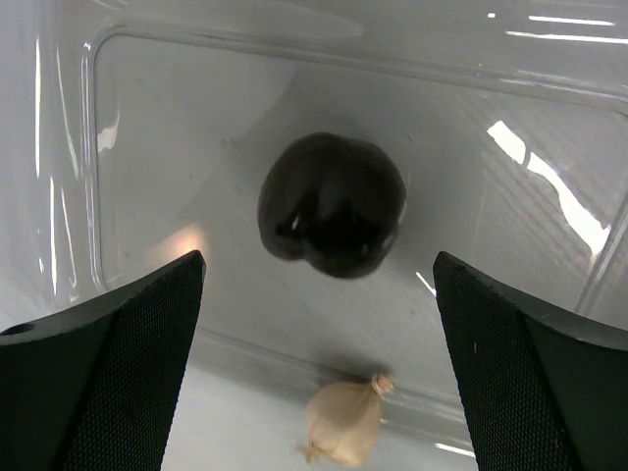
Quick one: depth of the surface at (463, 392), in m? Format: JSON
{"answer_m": 0.122}
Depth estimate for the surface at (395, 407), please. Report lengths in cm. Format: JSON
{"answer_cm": 23.6}
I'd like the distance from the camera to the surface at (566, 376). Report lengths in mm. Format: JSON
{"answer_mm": 71}
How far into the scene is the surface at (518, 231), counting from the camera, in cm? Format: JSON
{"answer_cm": 18.7}
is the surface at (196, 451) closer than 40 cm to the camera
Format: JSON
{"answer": true}
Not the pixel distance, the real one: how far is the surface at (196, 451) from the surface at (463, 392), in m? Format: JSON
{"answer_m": 0.252}
